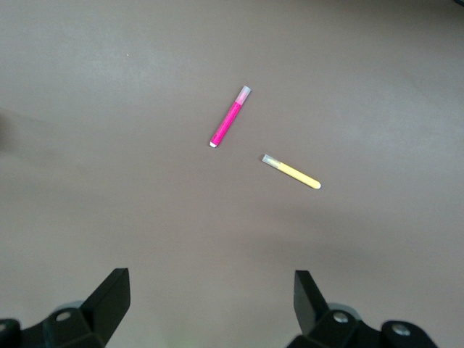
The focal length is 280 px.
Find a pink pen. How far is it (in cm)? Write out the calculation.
Location: (237, 104)
Edge pixels: (212, 146), (248, 87)
Apparent size = sqrt((248 - 212)^2 + (146 - 87)^2) = 69 px
Actual size ≈ 13.4 cm
Distance = focal length * actual size / apparent size = 280 * 13.4 / 69 = 54.4 cm
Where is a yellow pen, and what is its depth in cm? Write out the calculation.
Location: (268, 159)
Edge pixels: (263, 157), (320, 187)
Apparent size = sqrt((320 - 263)^2 + (187 - 157)^2) = 64 px
Actual size ≈ 13.3 cm
Distance = focal length * actual size / apparent size = 280 * 13.3 / 64 = 58.2 cm
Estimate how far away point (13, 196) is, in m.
0.571
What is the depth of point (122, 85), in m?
0.541
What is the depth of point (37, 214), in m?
0.578
